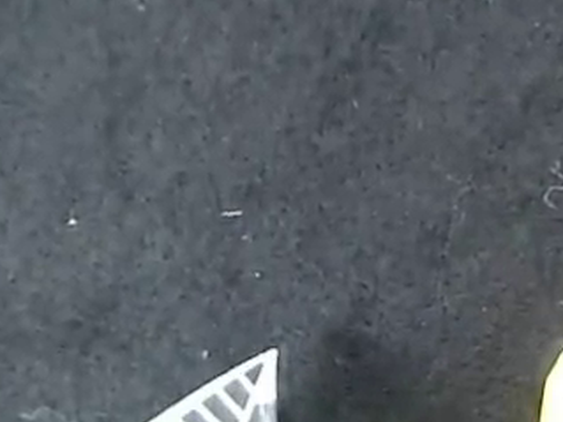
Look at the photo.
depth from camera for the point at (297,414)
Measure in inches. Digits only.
5.5
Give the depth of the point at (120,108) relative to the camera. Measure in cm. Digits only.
14.4
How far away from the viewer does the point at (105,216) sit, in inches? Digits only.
5.7
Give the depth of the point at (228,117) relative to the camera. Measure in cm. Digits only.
14.1
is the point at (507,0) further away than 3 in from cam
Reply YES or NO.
YES.
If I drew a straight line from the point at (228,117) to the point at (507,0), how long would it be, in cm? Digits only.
5.1
